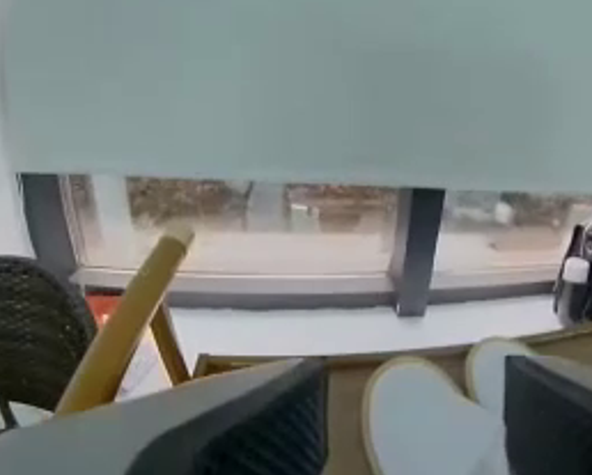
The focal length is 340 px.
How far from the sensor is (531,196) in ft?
3.151

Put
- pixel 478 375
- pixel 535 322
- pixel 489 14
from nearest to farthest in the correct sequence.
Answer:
pixel 478 375 → pixel 489 14 → pixel 535 322

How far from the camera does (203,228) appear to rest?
40.99 inches

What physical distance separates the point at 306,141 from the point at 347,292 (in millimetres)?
428

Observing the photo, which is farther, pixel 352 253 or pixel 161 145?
pixel 352 253

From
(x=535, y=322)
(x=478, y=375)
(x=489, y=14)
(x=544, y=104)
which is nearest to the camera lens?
(x=478, y=375)

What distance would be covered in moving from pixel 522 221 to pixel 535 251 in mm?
116

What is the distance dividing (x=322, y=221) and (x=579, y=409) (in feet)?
3.032

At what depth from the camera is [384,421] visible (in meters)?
0.304

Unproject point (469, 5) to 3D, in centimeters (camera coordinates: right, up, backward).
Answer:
(29.2, 42.8, -49.0)

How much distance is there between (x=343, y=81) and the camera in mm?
577

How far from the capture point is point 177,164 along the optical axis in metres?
0.666

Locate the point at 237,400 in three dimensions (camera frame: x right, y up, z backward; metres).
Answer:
(-0.014, -0.036, -0.077)

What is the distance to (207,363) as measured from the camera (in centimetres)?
37.3

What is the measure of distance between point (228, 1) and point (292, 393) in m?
0.635

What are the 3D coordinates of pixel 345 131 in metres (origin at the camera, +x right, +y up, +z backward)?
(0.084, 0.193, -0.617)

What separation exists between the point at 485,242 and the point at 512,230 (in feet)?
0.383

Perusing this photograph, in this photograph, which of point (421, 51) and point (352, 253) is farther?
point (352, 253)

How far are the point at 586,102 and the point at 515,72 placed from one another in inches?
8.19

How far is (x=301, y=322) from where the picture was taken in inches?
34.27

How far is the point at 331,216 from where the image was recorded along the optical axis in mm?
966

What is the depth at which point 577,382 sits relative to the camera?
0.192ft

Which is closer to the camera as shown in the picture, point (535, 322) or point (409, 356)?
point (409, 356)
